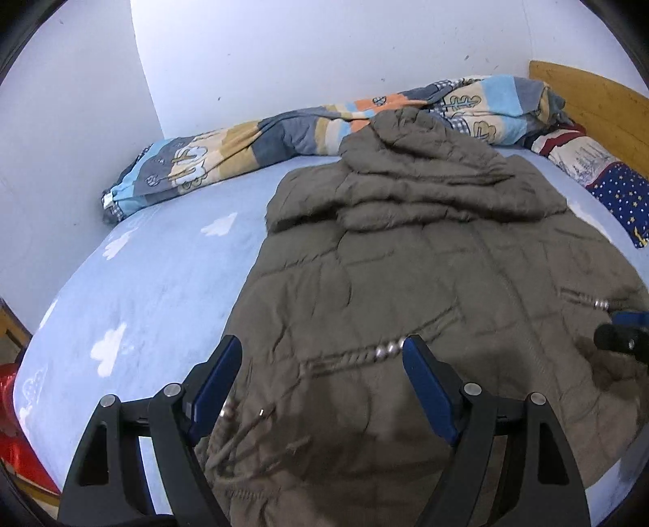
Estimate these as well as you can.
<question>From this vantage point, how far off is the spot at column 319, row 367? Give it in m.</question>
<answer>roughly 0.177m</answer>
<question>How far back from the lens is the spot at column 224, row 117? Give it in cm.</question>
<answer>roughly 92.4cm</answer>
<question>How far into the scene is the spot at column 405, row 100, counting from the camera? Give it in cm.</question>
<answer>roughly 60.9cm</answer>
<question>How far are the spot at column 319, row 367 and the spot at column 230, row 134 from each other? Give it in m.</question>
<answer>roughly 0.748m</answer>
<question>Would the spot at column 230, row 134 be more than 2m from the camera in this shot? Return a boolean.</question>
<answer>false</answer>
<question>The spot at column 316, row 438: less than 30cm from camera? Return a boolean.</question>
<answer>true</answer>
